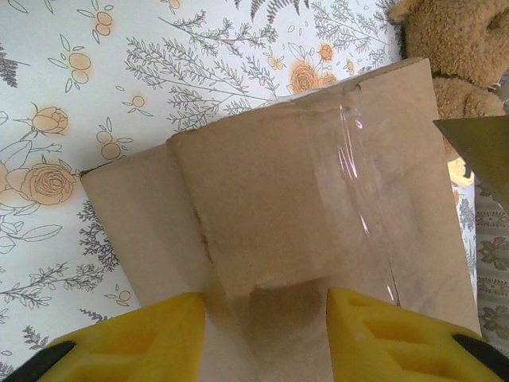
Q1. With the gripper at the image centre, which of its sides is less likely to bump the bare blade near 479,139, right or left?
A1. left

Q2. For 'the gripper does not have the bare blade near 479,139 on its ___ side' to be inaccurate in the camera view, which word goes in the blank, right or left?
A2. right

